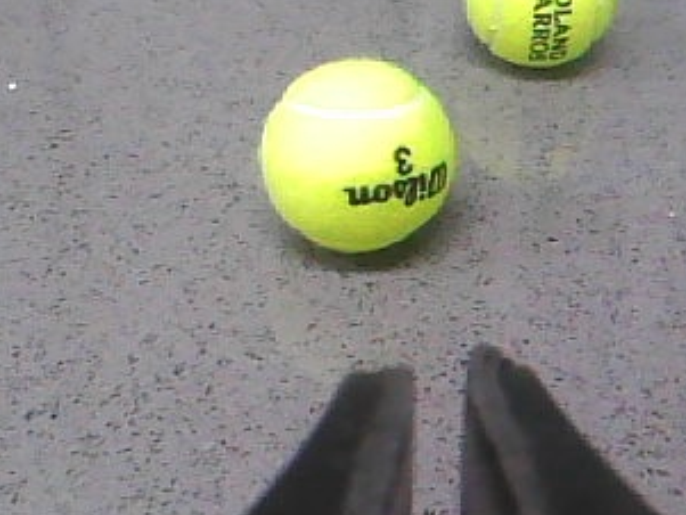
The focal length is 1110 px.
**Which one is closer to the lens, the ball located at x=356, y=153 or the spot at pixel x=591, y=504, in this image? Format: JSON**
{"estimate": "spot at pixel x=591, y=504"}

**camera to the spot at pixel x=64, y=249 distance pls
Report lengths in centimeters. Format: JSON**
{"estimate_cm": 41.2}

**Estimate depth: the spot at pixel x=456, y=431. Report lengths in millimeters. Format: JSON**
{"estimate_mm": 339}

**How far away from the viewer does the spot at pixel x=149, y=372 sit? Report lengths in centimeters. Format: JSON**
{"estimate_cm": 36.1}

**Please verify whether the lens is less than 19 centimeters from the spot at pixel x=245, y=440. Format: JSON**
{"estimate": false}

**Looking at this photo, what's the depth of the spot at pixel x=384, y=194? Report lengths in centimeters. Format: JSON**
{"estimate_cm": 36.7}

